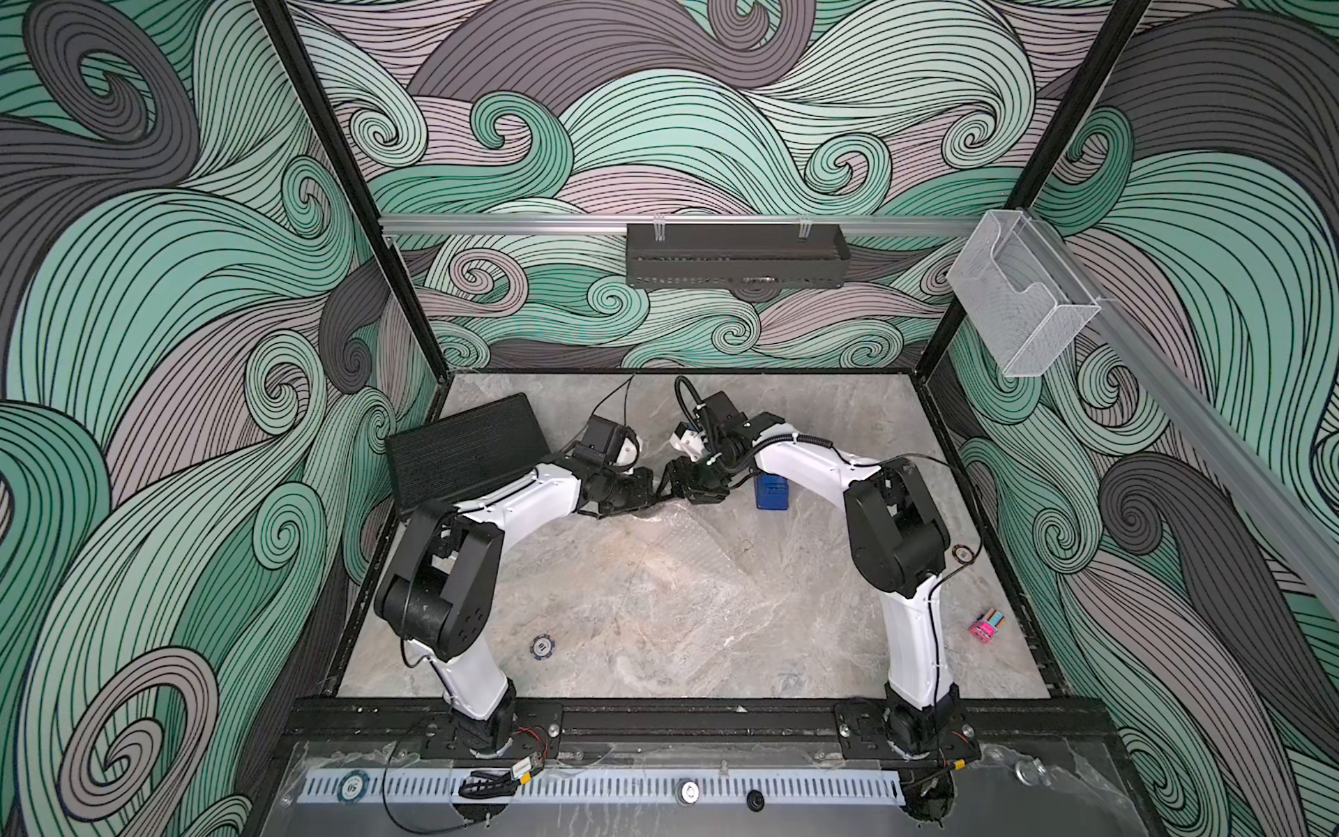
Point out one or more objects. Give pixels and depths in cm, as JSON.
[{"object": "black ribbed case", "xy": [431, 466], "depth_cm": 99.6}, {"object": "white slotted cable duct", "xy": [313, 787], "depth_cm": 70.6}, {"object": "pink small box", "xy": [984, 628], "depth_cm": 82.1}, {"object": "black base rail", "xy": [422, 723], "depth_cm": 74.9}]
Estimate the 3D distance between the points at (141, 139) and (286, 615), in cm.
64.1
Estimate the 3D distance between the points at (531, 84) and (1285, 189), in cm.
96.6
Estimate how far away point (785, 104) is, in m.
0.829
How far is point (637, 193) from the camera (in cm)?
95.7
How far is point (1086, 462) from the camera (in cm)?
81.2
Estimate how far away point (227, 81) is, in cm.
66.4
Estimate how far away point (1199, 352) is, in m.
0.638
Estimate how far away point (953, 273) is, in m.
0.993
